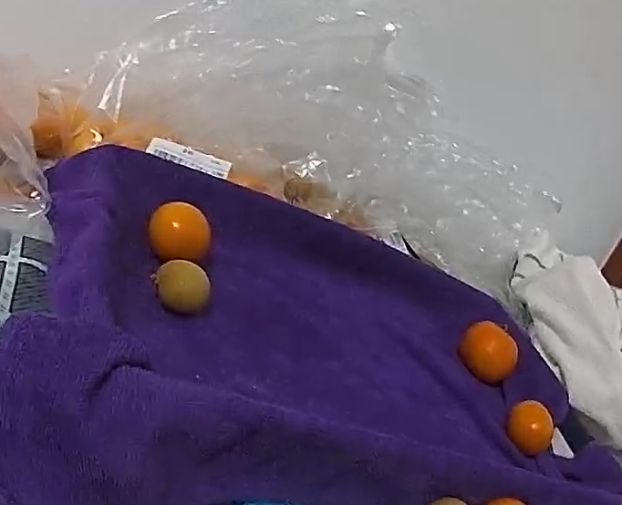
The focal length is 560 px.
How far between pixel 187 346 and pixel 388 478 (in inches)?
3.93

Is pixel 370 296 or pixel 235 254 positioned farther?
pixel 370 296

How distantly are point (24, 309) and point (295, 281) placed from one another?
0.598 ft

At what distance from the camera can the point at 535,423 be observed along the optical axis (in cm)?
31.8

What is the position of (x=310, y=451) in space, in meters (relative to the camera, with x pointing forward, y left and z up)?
(0.177, -0.001, -0.065)

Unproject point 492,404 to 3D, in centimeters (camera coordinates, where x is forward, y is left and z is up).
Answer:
(35.8, -12.7, -9.2)

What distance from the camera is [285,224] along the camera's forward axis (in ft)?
1.202

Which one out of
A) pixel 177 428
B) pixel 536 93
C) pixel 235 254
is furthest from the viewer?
pixel 536 93

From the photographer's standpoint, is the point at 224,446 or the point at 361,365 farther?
the point at 361,365

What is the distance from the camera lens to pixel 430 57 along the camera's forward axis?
0.527m

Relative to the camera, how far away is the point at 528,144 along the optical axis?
616 mm

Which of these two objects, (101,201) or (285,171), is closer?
(101,201)

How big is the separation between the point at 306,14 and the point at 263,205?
165 mm

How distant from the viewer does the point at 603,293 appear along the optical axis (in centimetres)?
49.5

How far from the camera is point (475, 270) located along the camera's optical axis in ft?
1.797

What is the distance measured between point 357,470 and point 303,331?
119mm

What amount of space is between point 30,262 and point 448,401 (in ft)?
0.798

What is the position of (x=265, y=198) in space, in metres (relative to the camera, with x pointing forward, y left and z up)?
(0.360, 0.028, 0.035)

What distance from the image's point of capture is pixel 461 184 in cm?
50.9

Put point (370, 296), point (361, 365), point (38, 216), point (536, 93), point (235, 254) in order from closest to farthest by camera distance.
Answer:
point (38, 216) < point (361, 365) < point (235, 254) < point (370, 296) < point (536, 93)

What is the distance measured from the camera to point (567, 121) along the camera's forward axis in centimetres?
61.9

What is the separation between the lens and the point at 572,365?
0.452 metres
